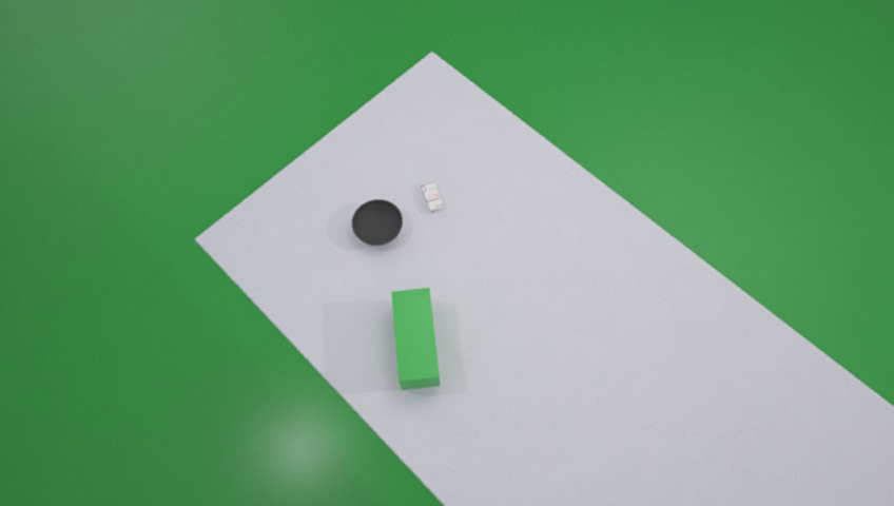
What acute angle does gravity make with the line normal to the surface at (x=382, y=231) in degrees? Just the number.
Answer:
1
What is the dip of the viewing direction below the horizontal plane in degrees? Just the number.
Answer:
66
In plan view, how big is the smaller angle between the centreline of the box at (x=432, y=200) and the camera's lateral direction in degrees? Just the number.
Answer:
72
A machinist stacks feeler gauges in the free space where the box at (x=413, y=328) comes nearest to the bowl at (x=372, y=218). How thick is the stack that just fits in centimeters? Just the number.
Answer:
10.6
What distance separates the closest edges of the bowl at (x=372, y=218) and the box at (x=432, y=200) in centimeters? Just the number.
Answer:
5.5
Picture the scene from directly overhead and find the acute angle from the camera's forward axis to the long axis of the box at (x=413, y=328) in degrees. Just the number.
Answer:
6
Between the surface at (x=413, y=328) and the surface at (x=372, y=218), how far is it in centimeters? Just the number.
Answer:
25.3
